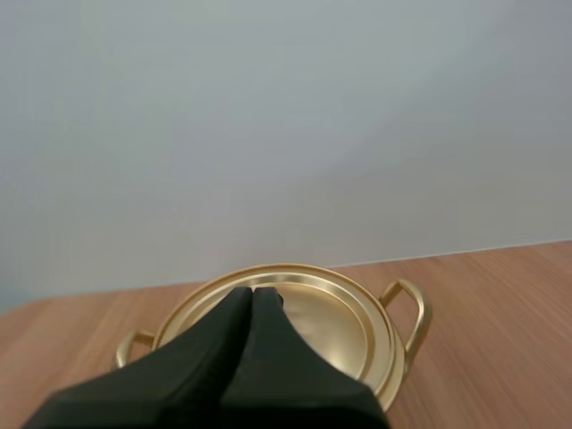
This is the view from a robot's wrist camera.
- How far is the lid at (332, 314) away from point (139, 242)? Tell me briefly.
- Roughly 27.2 cm in a straight line.
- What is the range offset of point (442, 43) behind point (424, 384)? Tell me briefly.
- Just about 7.6 cm.
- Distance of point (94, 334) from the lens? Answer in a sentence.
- I'd say 37.2 cm.
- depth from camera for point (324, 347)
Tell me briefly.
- 23.4 cm or so.
